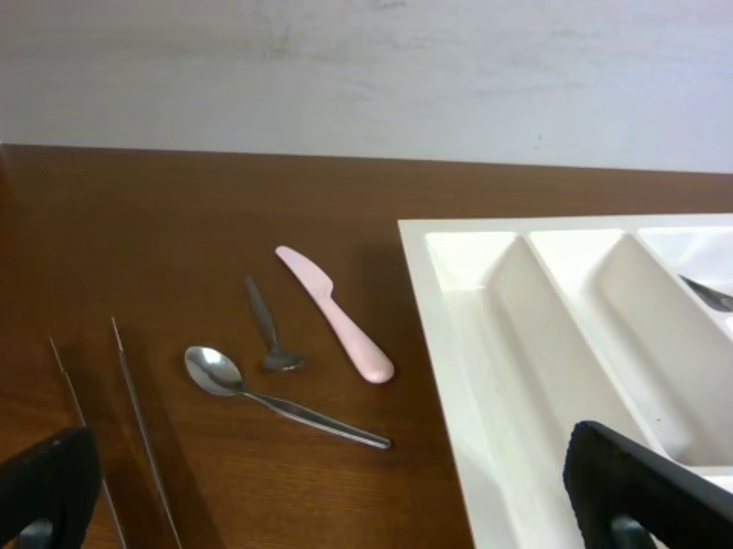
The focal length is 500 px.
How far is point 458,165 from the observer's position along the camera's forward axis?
0.59 m

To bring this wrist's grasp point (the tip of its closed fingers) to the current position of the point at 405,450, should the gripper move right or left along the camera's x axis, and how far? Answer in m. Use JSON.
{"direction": "right", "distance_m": 0.028}

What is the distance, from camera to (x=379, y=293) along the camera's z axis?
39.6cm

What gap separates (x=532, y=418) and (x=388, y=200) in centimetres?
28.2

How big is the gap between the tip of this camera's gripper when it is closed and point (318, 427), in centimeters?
20.6

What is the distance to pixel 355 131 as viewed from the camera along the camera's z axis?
1.955 ft

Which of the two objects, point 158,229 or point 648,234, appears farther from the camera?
point 158,229

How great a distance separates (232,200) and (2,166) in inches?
12.68

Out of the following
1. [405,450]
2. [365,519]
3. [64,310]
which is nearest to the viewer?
[365,519]

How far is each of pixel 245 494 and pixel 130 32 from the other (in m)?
0.54

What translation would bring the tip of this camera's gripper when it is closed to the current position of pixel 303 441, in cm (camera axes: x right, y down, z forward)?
(-3.0, 6.2, 18.9)

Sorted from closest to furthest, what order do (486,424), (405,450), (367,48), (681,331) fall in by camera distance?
(405,450), (486,424), (681,331), (367,48)

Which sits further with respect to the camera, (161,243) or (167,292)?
(161,243)

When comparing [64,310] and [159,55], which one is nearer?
[64,310]

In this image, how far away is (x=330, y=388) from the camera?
1.037ft

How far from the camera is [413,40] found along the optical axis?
53.6 centimetres

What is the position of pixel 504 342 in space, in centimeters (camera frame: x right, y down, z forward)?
(9.8, 4.8, 36.0)

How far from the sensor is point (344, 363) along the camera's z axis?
33.4cm

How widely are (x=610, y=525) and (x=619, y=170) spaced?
0.59 metres

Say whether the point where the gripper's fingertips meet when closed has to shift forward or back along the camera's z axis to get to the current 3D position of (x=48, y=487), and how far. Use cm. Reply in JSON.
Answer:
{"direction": "back", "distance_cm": 1.9}

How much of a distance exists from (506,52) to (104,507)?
0.54 metres

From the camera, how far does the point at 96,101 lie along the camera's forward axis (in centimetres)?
60.4

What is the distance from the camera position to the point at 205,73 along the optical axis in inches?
22.62

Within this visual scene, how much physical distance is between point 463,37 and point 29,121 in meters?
0.56

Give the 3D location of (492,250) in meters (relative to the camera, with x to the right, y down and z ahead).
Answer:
(0.096, -0.018, 0.388)

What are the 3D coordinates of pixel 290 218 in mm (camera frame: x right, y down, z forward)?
(-76, -55, 489)

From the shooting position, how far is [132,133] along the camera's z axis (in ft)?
2.05
